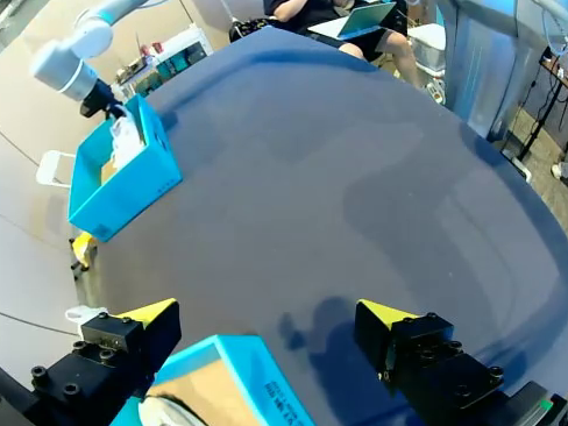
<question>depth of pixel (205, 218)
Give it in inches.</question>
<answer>19.8</answer>
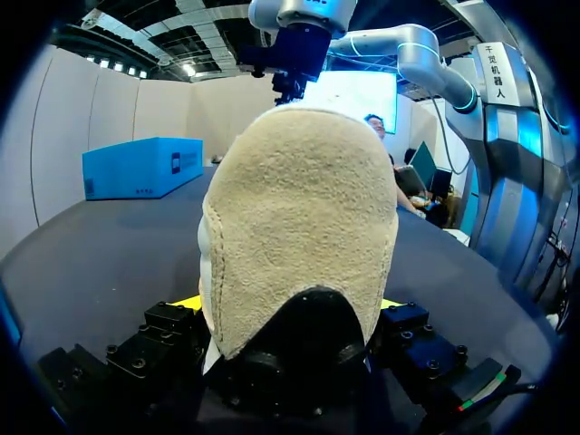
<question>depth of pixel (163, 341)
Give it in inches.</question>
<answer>2.0</answer>
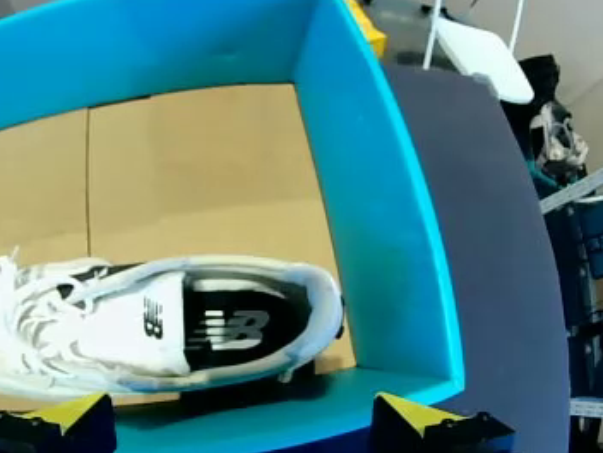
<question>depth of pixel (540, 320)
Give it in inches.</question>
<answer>14.2</answer>
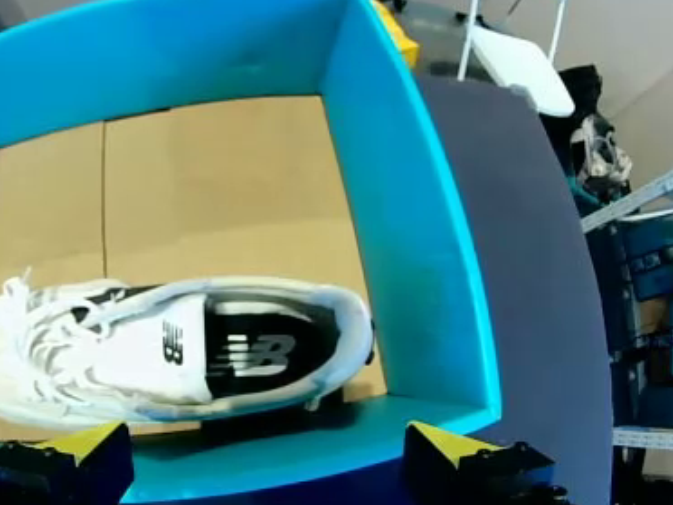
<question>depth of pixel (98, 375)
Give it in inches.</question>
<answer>6.3</answer>
